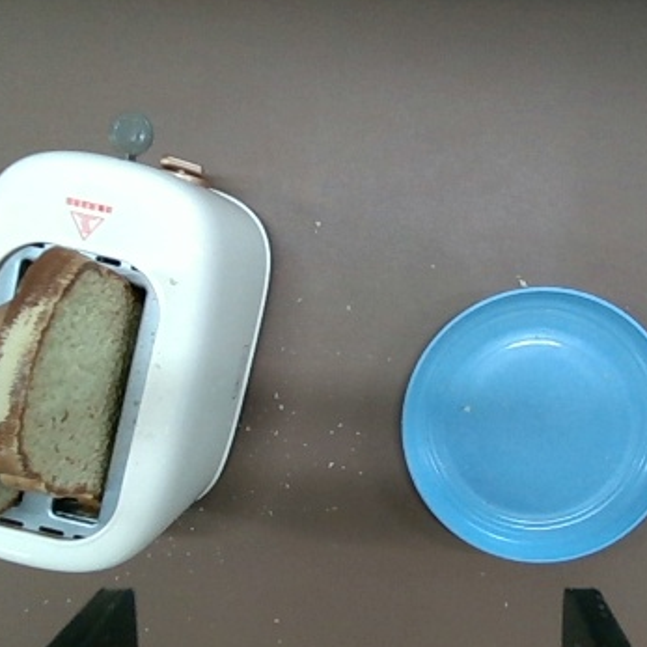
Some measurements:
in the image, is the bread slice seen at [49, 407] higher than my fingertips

yes

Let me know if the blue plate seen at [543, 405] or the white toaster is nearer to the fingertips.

the white toaster

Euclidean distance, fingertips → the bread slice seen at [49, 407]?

20.3 cm

